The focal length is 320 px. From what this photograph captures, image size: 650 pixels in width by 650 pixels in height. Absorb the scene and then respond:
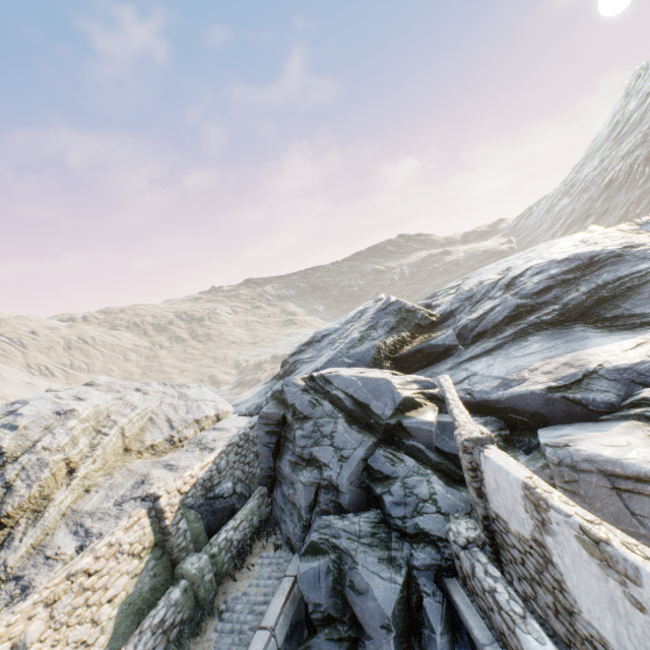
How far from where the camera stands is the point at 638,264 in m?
14.1

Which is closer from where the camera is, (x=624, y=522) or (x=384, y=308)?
(x=624, y=522)

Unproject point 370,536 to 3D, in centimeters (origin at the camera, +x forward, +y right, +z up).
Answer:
(847, 118, -552)

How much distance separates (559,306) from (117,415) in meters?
21.3

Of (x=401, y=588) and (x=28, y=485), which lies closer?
(x=401, y=588)

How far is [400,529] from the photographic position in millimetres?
8359

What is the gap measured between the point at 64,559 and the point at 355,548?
8.04m

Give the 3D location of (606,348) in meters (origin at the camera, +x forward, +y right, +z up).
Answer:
(10.80, 9.36, -0.79)

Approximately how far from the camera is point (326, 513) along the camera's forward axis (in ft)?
30.8

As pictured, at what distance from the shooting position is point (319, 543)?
8.73m

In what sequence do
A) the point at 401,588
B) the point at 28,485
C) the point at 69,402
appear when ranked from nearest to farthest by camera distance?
the point at 401,588 < the point at 28,485 < the point at 69,402

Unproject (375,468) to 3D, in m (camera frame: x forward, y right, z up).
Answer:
(9.60, 1.49, -4.25)

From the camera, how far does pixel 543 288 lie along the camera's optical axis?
15.2 m

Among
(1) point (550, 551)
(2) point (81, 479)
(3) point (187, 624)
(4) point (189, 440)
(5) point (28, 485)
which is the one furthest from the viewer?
(4) point (189, 440)

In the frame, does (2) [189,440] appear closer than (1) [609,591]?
No

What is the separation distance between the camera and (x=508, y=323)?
49.6 ft

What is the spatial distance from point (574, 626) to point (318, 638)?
5.65 meters

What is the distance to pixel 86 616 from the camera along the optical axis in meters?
7.11

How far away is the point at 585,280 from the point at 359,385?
1176cm

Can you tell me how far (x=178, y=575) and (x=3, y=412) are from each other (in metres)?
13.8

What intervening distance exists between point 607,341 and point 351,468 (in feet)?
32.5

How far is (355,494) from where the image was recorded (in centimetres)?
930

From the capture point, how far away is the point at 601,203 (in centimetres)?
7838
